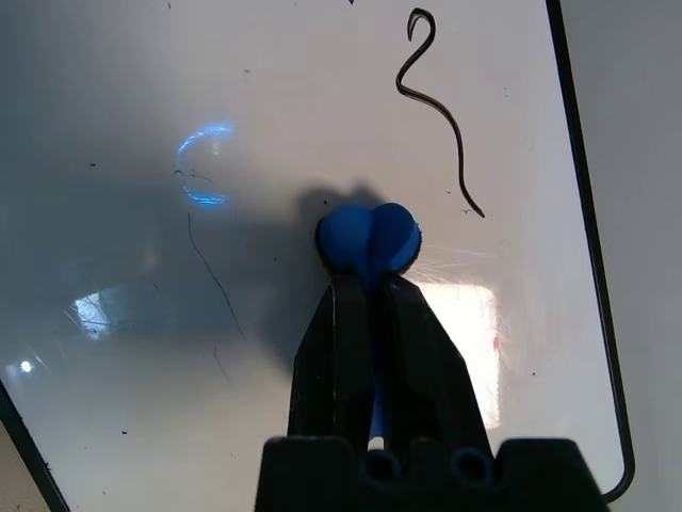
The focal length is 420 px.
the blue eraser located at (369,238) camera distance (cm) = 12.5
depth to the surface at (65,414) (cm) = 15.7
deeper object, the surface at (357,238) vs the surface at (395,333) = surface at (357,238)
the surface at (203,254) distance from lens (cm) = 15.3
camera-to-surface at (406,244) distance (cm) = 12.1
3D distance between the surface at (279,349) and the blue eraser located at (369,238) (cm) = 6.7
